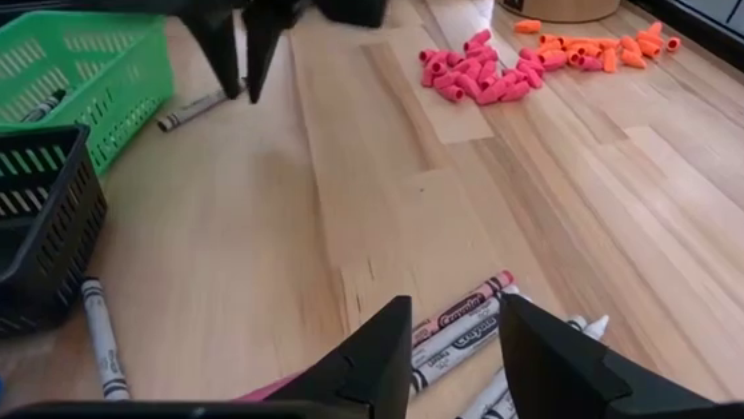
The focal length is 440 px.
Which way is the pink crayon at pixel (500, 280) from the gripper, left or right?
The pink crayon at pixel (500, 280)? right.
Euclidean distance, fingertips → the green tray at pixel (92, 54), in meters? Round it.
I estimate 0.41 m.
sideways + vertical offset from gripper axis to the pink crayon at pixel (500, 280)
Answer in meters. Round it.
Go 0.03 m to the right and 0.05 m down.
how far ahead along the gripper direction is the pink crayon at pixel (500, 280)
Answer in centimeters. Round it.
Something like 11 cm.
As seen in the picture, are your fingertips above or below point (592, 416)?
In the picture, the fingertips are above point (592, 416).
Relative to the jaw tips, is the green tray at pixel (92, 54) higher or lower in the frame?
The green tray at pixel (92, 54) is higher in the frame.
